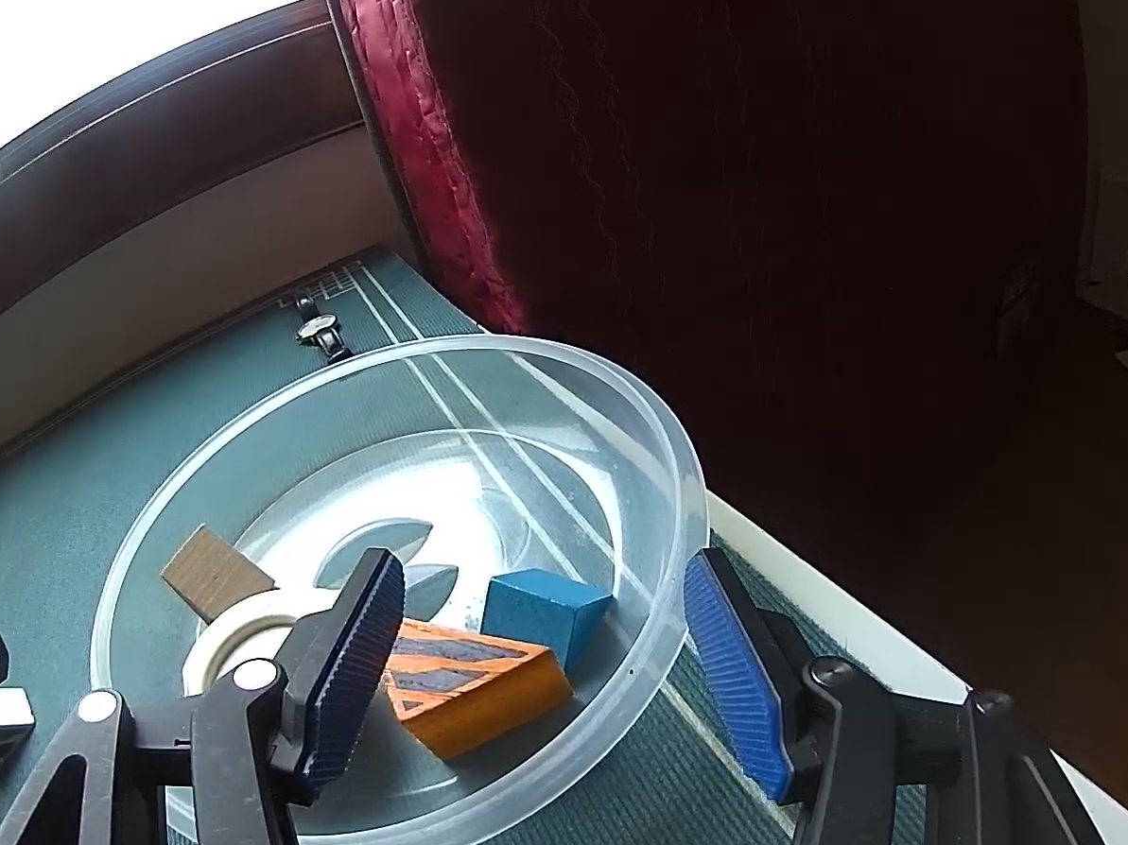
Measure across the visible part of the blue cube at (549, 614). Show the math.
Real size ~ 3.5 cm
Edge pixels: (489, 585), (594, 636)
Size in pixels = sqrt((594 - 489)**2 + (636 - 585)**2) = 117 px
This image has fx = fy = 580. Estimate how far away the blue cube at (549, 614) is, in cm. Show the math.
Depth = focal length * real size / size in pixels = 580 * 3.5 / 117 = 17.4 cm
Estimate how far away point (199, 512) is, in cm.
23.0
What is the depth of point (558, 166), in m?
0.320
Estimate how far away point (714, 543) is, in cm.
18.8
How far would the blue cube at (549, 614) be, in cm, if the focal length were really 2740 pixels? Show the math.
Depth = focal length * real size / size in pixels = 2740 * 3.5 / 117 = 82.0 cm
